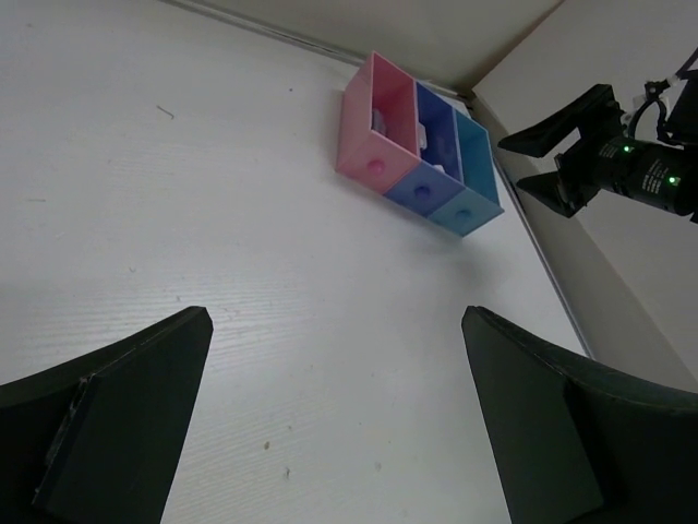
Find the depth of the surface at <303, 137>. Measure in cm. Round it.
52 centimetres
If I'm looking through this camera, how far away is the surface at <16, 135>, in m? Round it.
0.33 metres
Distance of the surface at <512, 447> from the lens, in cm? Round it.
11 centimetres
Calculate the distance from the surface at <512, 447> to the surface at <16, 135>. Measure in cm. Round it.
40 centimetres
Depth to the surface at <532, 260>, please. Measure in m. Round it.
0.72 metres
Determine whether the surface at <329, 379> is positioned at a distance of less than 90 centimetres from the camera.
yes
